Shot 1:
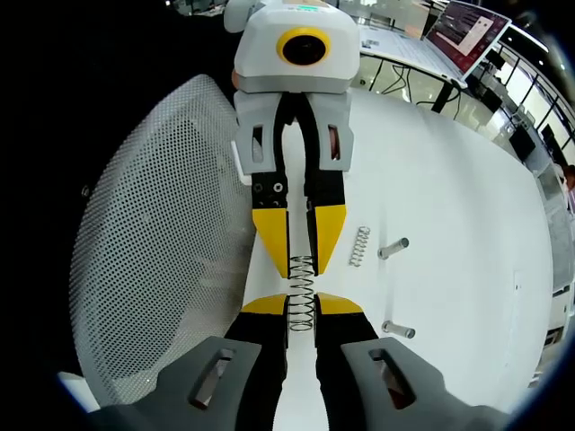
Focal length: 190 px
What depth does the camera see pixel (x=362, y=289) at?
Around 21.3 cm.
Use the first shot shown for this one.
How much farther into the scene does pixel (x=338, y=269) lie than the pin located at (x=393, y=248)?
Around 3.2 cm.
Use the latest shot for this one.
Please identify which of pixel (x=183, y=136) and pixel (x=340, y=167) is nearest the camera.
Pixel (x=340, y=167).
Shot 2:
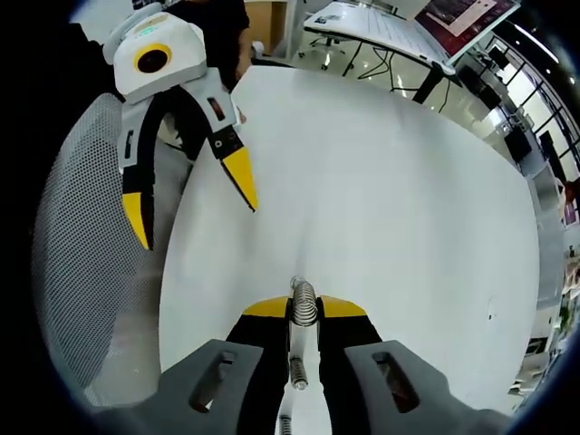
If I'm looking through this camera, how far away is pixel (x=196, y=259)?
Around 20.2 cm.
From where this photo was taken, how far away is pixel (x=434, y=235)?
Around 23.9 cm.
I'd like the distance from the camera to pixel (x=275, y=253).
Around 21.4 cm.
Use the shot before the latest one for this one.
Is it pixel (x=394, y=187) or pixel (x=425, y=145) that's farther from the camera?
Pixel (x=425, y=145).
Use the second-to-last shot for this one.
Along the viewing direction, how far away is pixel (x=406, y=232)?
Around 24.3 cm.
